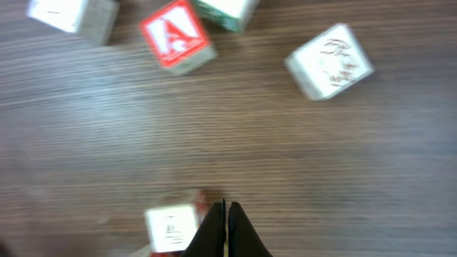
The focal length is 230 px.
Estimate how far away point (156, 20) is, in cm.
12.9
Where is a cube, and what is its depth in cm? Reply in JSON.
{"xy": [329, 64], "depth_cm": 12.4}
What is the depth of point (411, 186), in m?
0.157
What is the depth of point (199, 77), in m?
0.160
